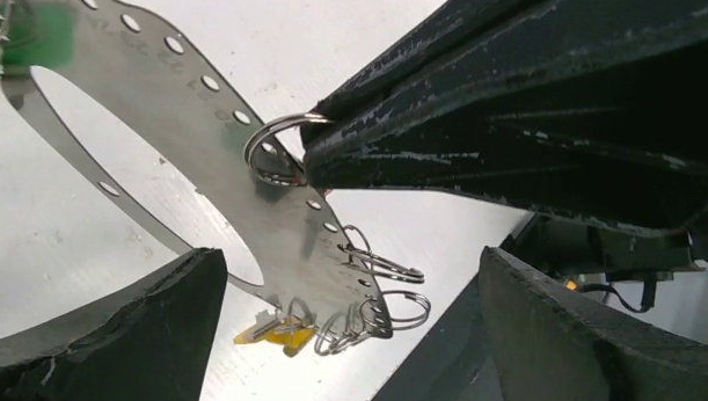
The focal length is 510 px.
Judging by eye, the point at column 242, row 90 is 0.381 m from the camera.
When the point at column 480, row 226 and the point at column 385, row 188 are compared by camera distance, the farther is the point at column 480, row 226.
Checking the point at column 541, row 189 against the point at column 93, row 151, the farther from the camera turns out to be the point at column 93, row 151.
The distance between the lens and the point at column 532, row 275 is 0.117 m.
The point at column 672, row 303 sits 0.616 m from the camera.
